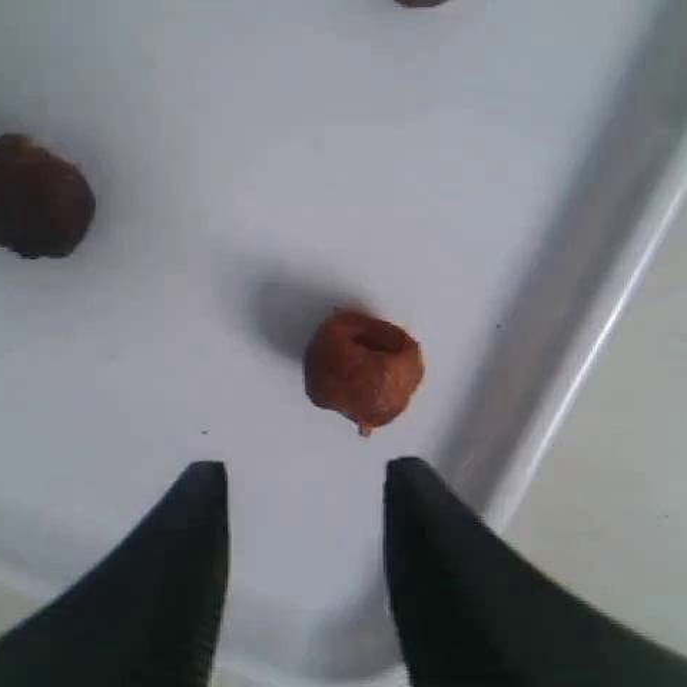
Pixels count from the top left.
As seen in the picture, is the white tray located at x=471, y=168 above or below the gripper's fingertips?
Above

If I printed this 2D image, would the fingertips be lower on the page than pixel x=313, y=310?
Yes

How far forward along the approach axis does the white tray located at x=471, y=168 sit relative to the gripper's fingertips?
Roughly 56 millimetres

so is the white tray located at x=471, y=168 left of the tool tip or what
No

